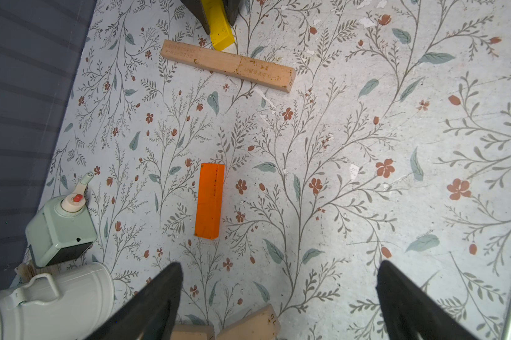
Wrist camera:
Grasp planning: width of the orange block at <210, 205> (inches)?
Roughly 1.3 inches.
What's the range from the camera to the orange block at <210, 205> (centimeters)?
Depth: 26.3 centimeters.
